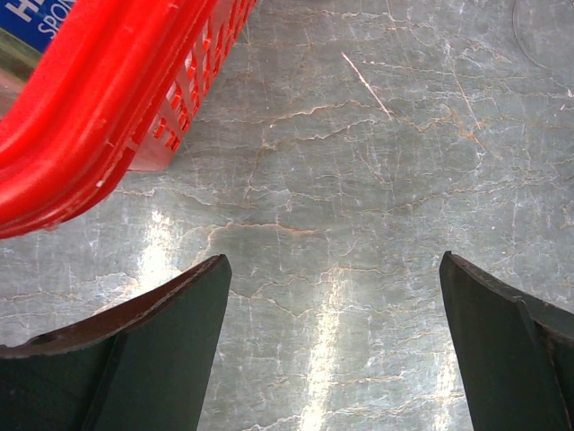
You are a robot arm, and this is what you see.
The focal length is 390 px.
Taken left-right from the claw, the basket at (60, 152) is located 3.9 centimetres to the left.
